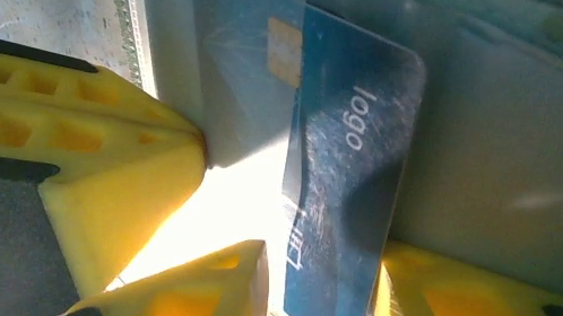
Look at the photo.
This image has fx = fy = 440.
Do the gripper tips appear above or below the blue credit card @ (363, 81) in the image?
below

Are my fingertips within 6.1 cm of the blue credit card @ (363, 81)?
yes

